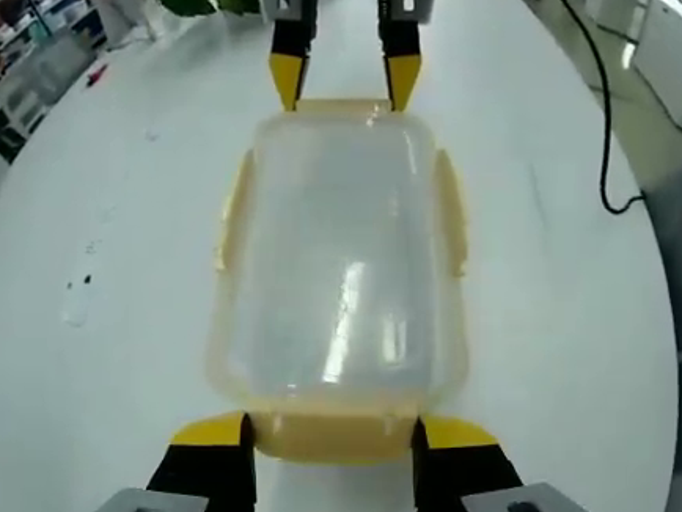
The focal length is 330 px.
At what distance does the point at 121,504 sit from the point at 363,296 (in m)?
0.161

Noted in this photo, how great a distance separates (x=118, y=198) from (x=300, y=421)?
14.27 inches

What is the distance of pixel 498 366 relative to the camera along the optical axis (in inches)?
8.01

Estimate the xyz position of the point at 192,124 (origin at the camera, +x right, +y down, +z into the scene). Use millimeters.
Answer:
(-190, -169, 375)

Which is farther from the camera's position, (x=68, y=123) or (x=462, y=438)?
(x=68, y=123)

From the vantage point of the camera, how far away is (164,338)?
243mm

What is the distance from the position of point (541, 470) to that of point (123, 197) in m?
0.484

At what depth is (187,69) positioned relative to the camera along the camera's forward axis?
1.531 feet

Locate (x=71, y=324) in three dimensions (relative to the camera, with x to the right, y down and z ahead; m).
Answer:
(-0.283, 0.071, 0.261)

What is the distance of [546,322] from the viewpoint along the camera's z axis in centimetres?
21.2

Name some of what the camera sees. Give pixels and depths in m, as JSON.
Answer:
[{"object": "smooth white table", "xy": [58, 354], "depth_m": 0.246}]

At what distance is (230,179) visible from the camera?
31.4 cm

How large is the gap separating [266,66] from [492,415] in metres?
0.491

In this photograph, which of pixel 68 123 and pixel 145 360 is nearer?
pixel 145 360

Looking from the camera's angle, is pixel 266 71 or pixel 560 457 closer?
pixel 560 457

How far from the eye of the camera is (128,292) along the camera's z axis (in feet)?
0.882

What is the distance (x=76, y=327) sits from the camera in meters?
0.258

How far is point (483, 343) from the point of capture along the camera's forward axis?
0.213 meters
